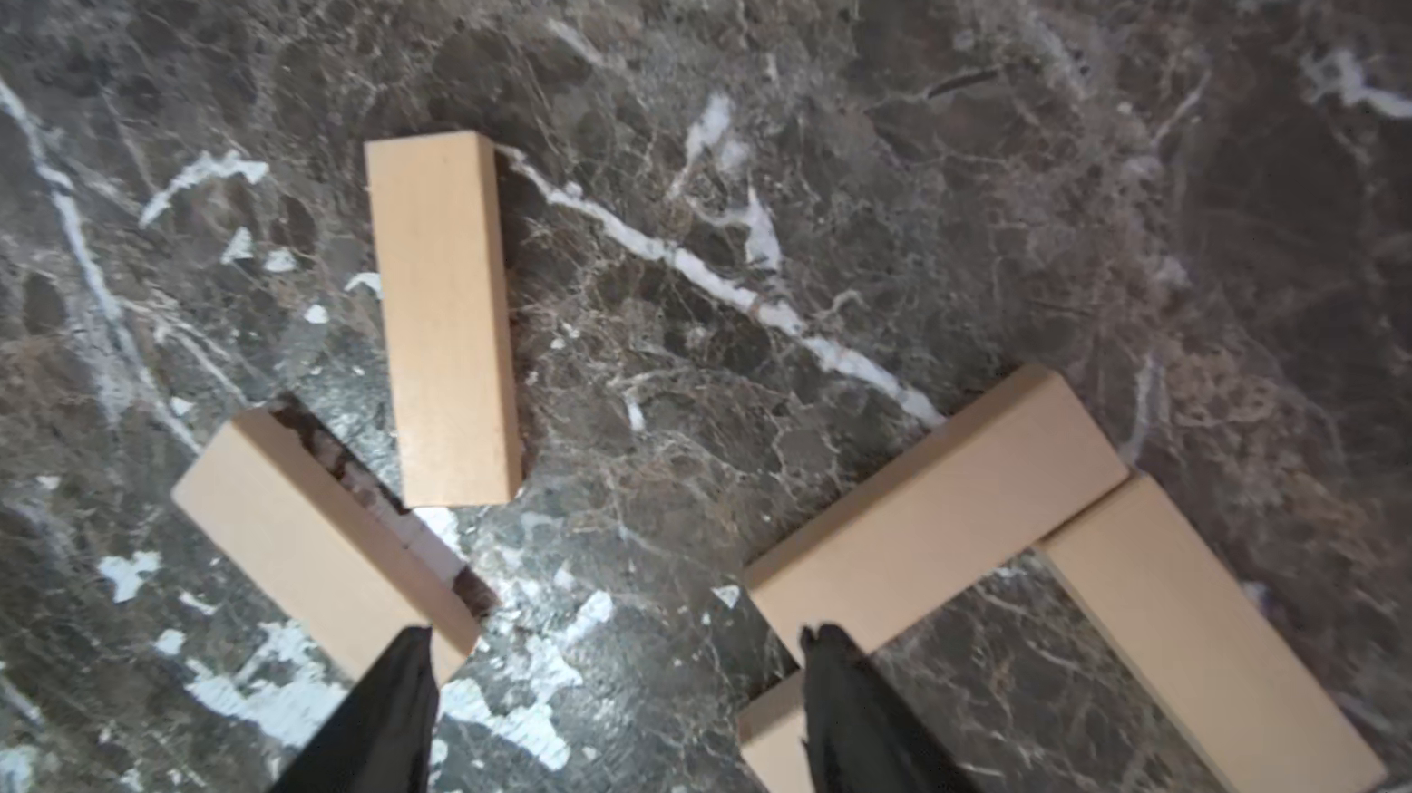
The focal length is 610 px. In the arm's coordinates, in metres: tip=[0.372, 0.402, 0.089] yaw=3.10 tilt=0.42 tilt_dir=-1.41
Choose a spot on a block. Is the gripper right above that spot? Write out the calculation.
Block: at (432, 175)
Going straight down, the gripper lands at: (643, 495)
Offset right in the picture ≈ -0.053 m
Offset up in the picture ≈ 0.079 m
Picture right, in the arm's axes = (cos(yaw), sin(yaw)) = (cos(3.10), sin(3.10)) = (-0.999, 0.042)
Picture up, in the arm's axes = (-sin(yaw), cos(yaw)) = (-0.042, -0.999)
Move = offset right * picture right + offset up * picture up = -0.053 * (-0.999, 0.042) + 0.079 * (-0.042, -0.999) = (0.050, -0.081) m
New position = tip + move = (0.372, 0.402) + (0.050, -0.081) = (0.422, 0.321) m
Length of the move = sqrt(0.050^2 + (-0.081)^2) = 0.095 m
Lined up (within 0.02 m)? 0.095 >= 0.02, so no
